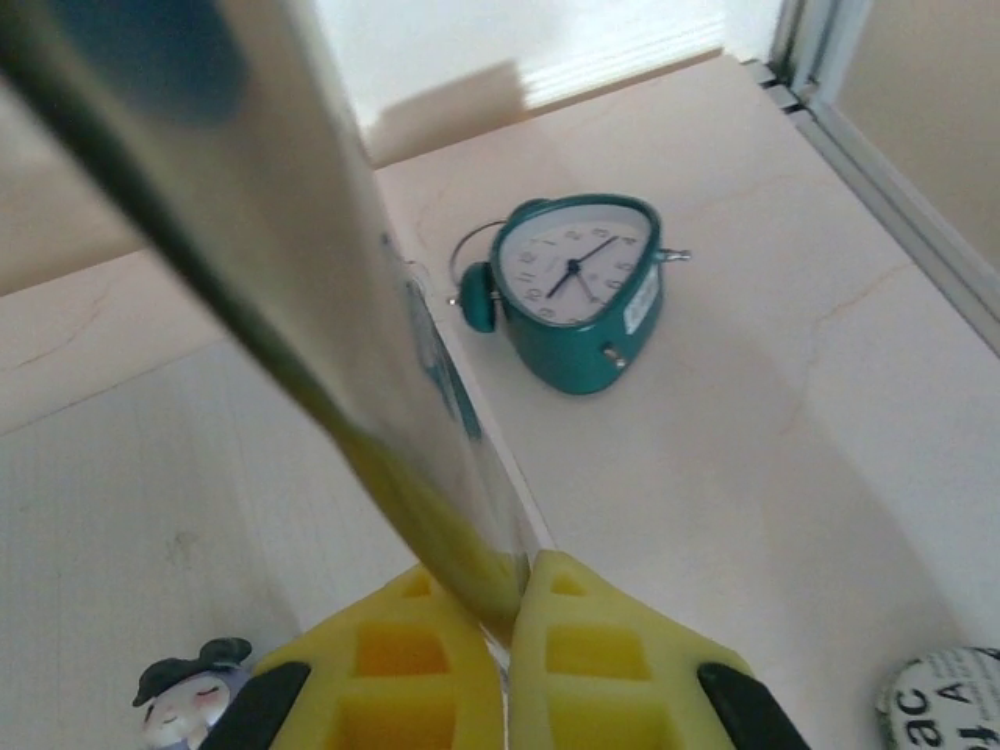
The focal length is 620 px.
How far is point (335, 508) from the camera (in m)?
0.300
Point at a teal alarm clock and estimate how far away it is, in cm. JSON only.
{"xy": [571, 272], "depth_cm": 28.4}
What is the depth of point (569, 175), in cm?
38.7
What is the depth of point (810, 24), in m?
0.398
